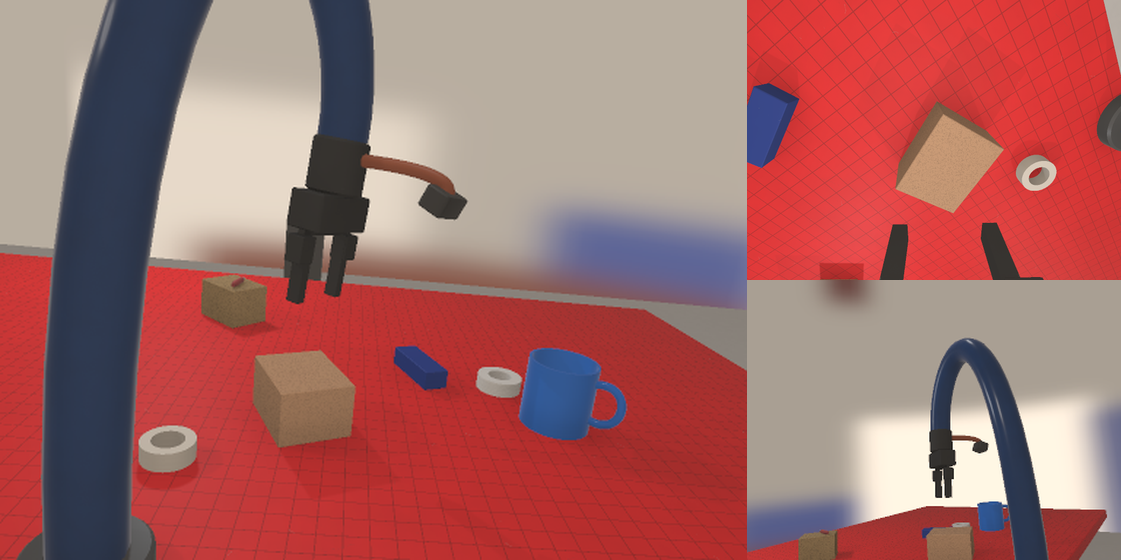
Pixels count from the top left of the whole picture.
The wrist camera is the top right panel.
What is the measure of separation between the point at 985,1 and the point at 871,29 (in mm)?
128

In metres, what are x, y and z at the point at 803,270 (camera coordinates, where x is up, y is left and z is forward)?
(-0.232, 0.232, 0.353)

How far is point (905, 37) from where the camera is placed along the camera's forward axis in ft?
0.731

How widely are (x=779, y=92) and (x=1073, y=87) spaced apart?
14.36 inches

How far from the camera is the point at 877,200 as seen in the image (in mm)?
308

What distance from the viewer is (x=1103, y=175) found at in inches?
13.09

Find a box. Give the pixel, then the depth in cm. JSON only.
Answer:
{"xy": [946, 159], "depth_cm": 22.1}

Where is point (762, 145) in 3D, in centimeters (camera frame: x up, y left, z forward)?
(-0.6, 19.9, 23.0)

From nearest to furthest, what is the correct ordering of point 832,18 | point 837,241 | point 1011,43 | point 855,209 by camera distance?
point 832,18 → point 1011,43 → point 855,209 → point 837,241

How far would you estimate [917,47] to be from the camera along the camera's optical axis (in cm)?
22.8

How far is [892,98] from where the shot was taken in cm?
24.9

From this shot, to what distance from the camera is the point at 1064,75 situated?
259 mm

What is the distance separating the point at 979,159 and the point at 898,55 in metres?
0.152

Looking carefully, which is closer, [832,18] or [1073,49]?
[832,18]

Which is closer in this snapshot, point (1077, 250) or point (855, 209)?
point (855, 209)

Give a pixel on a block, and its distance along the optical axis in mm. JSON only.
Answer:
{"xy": [767, 122], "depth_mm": 220}

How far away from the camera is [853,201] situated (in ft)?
0.998

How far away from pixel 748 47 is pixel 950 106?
0.232 meters

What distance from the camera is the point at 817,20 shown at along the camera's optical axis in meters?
0.209
